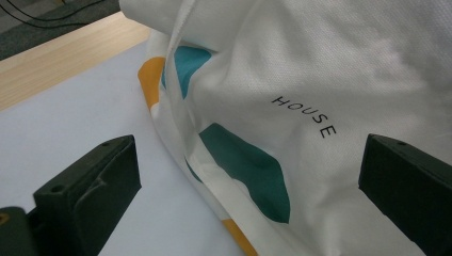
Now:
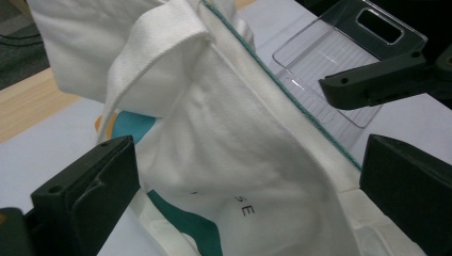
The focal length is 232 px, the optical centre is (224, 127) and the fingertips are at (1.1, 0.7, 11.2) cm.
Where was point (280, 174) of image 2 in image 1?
[400, 56]
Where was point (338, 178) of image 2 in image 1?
out of view
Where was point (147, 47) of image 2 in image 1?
out of view
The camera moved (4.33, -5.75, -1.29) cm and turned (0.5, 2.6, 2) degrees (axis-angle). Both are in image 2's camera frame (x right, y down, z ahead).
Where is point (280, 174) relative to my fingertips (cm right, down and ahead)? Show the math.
In image 1: (400, 56)
Lens distortion: small
With the camera's turn undone = (400, 56) rotated by (-0.5, -2.6, -2) degrees = (381, 55)
Disparity in y = 55 - 174 = -119 px
Pixels from centre = 55 - 127 = -72 px
Depth = (focal length * move down - pixels from centre * move ahead) / disparity = (232 * (-5.75) - (-72) * (-1.29)) / (-119) = (-1334 - 92.88) / (-119) = -1426.88 / (-119) = 12.0 cm
Right of the camera = (x - centre x) * depth / focal length = (280 - 224) * 12.0 / 232 = 2.9 cm
Down from the camera = (y - centre y) * depth / focal length = (174 - 127) * 12.0 / 232 = 2.4 cm
From the fingertips = (right, down, depth) - fingertips = (2.9, 2.4, 12.0) - (1.1, 0.7, 11.2) = (1.8, 1.7, 0.8) cm
If I closed now, would that point be between the fingertips? no
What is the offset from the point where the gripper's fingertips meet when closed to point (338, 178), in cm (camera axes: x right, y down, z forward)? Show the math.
In image 1: out of view, so can't triangulate
Depth by eye ~ 11.3 cm
Right of the camera = (x - centre x) * depth / focal length = (338 - 224) * 11.3 / 232 = 5.6 cm
Down from the camera = (y - centre y) * depth / focal length = (178 - 127) * 11.3 / 232 = 2.5 cm
From the fingertips = (right, down, depth) - fingertips = (5.6, 2.5, 11.3) - (1.1, 0.7, 11.2) = (4.5, 1.8, 0.1) cm
If I closed now, would that point be between the fingertips? maybe
